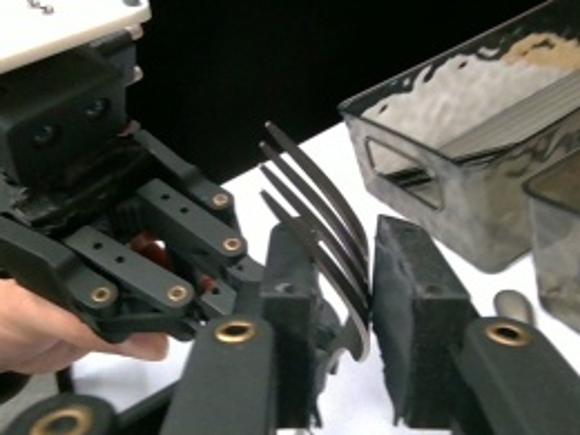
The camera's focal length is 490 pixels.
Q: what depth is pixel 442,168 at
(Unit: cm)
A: 26.5 cm
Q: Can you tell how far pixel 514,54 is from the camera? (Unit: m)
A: 0.415 m
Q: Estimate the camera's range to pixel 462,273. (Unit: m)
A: 0.290 m
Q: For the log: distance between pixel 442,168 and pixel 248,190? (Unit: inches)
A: 9.5 in
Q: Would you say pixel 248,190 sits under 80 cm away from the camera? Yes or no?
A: Yes
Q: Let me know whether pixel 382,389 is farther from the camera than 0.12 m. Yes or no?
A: Yes
